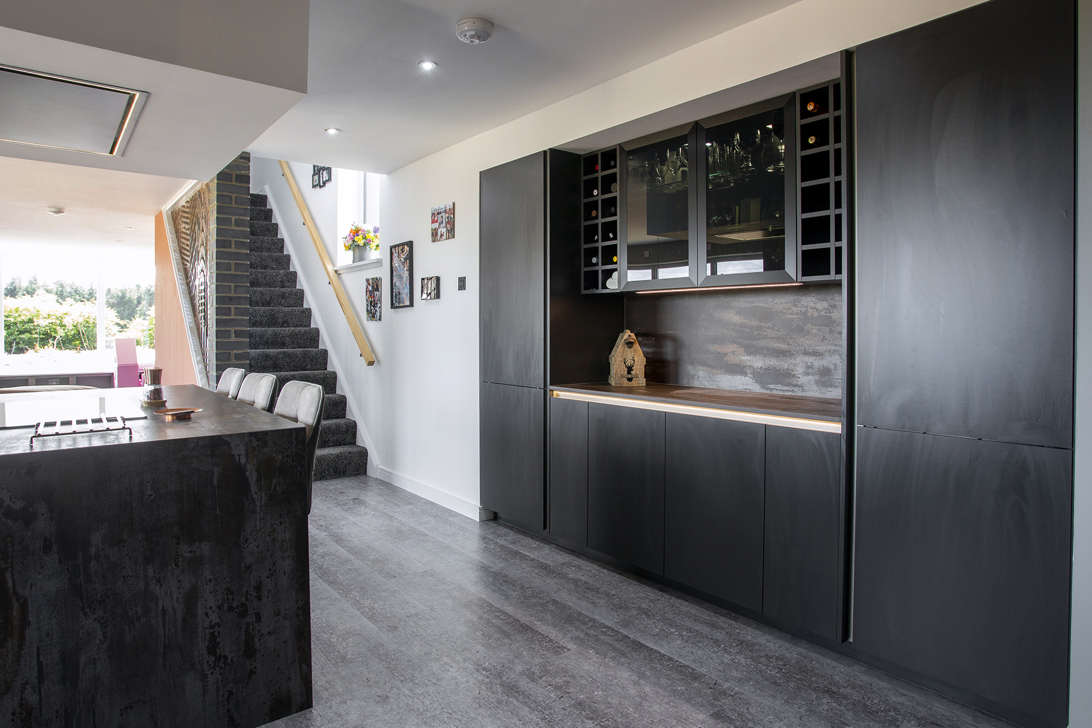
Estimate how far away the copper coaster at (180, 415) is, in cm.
223.4
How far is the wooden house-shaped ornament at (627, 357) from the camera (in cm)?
364.5
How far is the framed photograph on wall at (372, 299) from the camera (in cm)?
546.9
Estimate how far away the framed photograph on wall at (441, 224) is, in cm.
453.5
